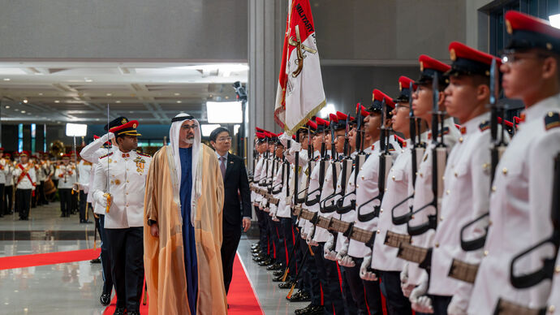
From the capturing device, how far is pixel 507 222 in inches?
78.9

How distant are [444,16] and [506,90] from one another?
1045 centimetres

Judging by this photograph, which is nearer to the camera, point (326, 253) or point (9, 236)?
point (326, 253)

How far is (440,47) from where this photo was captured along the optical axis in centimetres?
1205

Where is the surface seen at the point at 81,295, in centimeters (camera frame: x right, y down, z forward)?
(-212, 148, 679)

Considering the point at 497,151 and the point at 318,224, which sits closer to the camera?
the point at 497,151

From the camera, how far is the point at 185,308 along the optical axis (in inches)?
183

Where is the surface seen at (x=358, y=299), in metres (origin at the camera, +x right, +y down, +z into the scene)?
(0.50, 0.91, 4.04)

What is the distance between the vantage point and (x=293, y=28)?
6375mm

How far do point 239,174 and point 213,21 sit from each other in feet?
26.8

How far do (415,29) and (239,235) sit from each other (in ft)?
24.6

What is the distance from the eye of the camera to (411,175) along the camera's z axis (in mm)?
3098

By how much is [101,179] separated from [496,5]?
7.08m

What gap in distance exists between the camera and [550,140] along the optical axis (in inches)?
74.5

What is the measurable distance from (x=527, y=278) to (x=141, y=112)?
29.6 m

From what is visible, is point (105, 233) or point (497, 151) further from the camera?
point (105, 233)

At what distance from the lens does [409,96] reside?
3320 millimetres

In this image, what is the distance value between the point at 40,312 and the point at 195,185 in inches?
94.0

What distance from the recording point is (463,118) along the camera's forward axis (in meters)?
2.61

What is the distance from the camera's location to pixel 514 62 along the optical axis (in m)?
2.08

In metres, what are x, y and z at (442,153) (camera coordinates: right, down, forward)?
(0.70, -0.02, 2.73)

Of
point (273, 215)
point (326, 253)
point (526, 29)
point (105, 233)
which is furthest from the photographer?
point (273, 215)

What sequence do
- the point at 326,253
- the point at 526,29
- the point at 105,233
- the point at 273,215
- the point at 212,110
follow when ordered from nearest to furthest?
the point at 526,29 → the point at 326,253 → the point at 105,233 → the point at 273,215 → the point at 212,110
